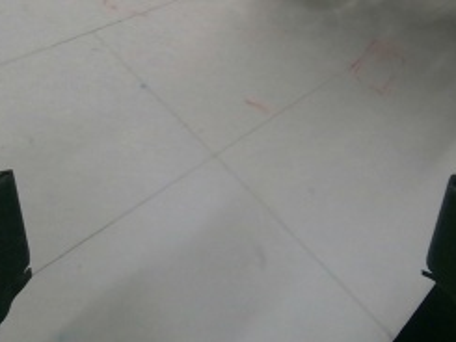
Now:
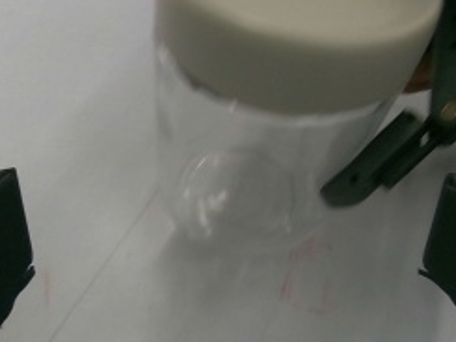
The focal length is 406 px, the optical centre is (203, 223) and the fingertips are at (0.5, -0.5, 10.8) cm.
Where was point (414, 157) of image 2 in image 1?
out of view
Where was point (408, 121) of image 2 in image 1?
out of view
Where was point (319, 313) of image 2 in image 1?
[377, 91]
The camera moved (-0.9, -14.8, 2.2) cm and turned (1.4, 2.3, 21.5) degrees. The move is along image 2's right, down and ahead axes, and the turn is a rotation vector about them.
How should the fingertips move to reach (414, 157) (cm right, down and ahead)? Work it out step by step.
Match in image 1: out of view, so can't triangulate
Depth by eye: about 16.0 cm
Right of the camera = (x - centre x) * depth / focal length = (414 - 203) * 16.0 / 406 = 8.3 cm
Down from the camera = (y - centre y) * depth / focal length = (157 - 223) * 16.0 / 406 = -2.6 cm
From the fingertips = (right, down, depth) - fingertips = (8.3, -2.6, 16.0) - (0.5, -0.5, 10.8) = (7.8, -2.1, 5.2) cm
If I closed now, would that point be between the fingertips? no
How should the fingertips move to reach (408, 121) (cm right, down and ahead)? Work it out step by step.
Match in image 1: out of view, so can't triangulate
Depth by eye: about 15.9 cm
Right of the camera = (x - centre x) * depth / focal length = (408 - 203) * 15.9 / 406 = 8.0 cm
Down from the camera = (y - centre y) * depth / focal length = (121 - 223) * 15.9 / 406 = -4.0 cm
From the fingertips = (right, down, depth) - fingertips = (8.0, -4.0, 15.9) - (0.5, -0.5, 10.8) = (7.5, -3.5, 5.1) cm
If I closed now, would that point be between the fingertips? no
